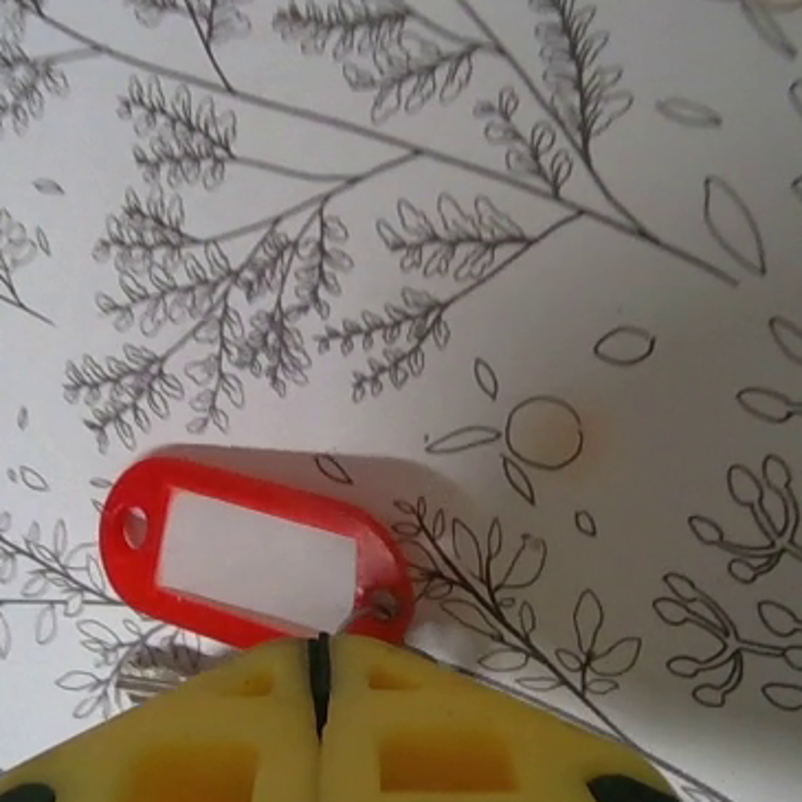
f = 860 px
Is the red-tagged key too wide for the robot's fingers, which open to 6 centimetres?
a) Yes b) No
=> b
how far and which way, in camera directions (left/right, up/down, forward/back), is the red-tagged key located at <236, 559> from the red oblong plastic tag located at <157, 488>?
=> 1.1 centimetres to the right, then 0.9 centimetres down, then 0.5 centimetres back
